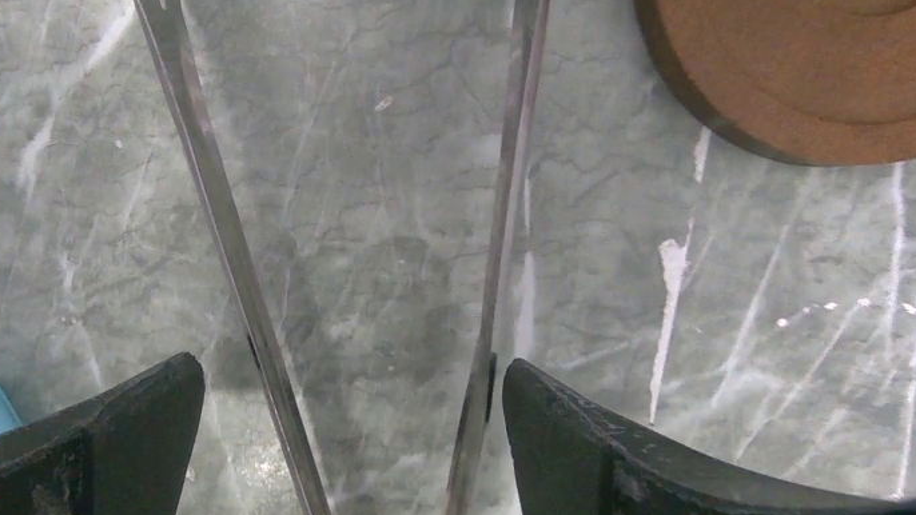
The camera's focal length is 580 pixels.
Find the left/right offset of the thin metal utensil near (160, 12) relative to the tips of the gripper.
left: 51 mm

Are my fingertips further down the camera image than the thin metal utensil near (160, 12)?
yes

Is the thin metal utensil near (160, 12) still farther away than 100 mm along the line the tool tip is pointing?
no

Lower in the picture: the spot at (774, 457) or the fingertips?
the spot at (774, 457)

